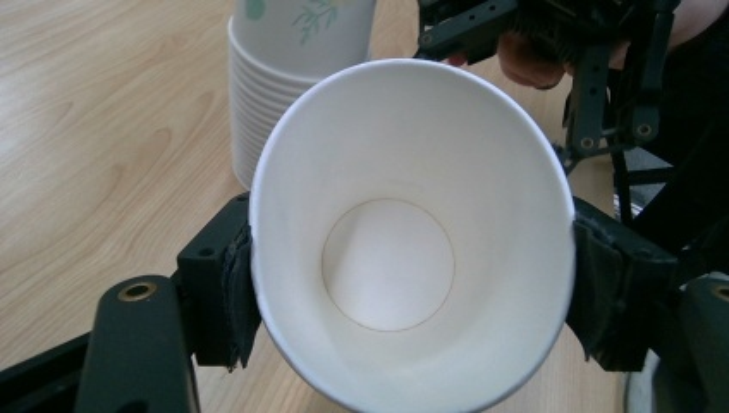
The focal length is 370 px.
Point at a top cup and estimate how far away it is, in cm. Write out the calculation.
Position in the image: (305, 36)
Endpoints: (236, 39), (368, 39)
Size in the image = 368 - 236 = 132 px
Physical size: about 6.1 cm
Distance = focal length * physical size / size in the image = 370 * 6.1 / 132 = 17.1 cm
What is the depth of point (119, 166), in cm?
23.4
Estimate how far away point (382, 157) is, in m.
0.11
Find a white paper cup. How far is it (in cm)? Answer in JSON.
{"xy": [411, 200], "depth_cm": 13.2}
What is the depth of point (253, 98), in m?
0.19
